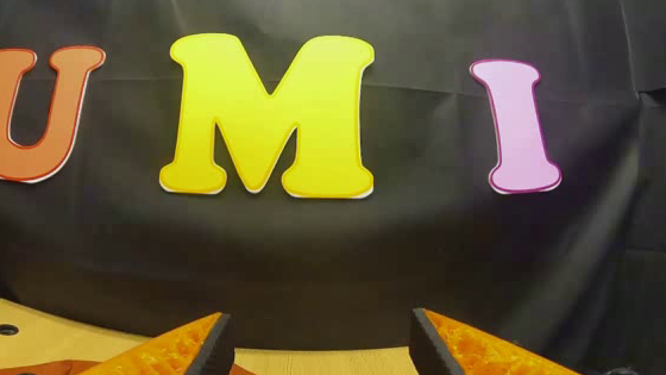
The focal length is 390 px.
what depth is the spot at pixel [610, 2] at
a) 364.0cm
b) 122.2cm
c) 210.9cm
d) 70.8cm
d
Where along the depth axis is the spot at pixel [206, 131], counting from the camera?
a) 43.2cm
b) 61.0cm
b
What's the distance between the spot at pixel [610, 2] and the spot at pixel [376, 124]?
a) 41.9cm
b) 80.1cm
b
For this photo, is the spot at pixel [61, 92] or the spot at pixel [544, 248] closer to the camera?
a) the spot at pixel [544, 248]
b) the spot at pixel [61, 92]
b
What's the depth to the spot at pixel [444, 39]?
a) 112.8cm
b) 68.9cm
b
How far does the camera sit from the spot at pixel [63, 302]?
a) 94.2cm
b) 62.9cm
b
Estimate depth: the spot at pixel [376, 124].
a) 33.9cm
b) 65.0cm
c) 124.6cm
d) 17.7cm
b
